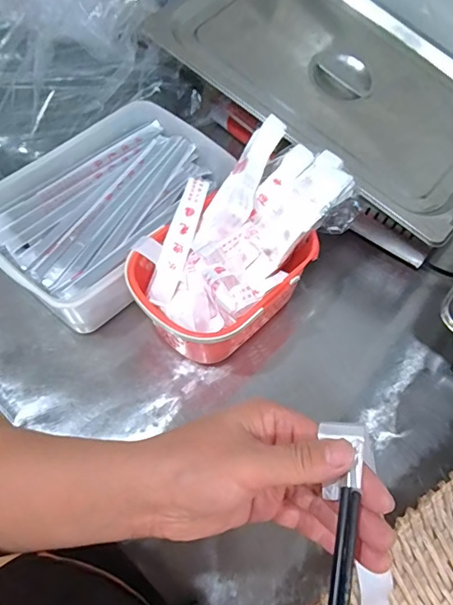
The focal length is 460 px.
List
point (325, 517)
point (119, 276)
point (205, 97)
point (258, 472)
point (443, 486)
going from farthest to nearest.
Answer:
point (205, 97) → point (119, 276) → point (443, 486) → point (325, 517) → point (258, 472)

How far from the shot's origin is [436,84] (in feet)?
2.347

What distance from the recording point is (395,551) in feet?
1.294

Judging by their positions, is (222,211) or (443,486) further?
(222,211)

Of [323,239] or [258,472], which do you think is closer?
[258,472]

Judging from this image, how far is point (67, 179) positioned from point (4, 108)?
13.9 cm

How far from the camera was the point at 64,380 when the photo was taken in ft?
1.931

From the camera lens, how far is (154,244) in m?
0.566

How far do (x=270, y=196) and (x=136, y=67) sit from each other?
322mm

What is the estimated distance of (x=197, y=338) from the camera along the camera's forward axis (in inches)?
19.67

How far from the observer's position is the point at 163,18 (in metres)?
0.716

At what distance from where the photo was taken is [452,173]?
0.657m

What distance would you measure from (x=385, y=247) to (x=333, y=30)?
363 mm

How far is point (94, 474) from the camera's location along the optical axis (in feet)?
0.832

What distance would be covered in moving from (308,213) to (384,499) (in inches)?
14.80

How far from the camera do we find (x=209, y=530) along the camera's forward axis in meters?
0.256

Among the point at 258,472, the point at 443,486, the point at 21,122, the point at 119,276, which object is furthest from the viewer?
the point at 21,122

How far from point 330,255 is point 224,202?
0.699 ft

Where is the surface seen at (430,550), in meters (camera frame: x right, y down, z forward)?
(0.184, 0.224, 0.415)

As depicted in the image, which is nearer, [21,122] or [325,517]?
[325,517]

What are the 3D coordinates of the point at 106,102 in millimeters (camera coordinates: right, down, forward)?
(-177, -294, 685)

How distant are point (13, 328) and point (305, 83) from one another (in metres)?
0.548

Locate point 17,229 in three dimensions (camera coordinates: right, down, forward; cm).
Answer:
(-27.4, -9.6, 61.1)
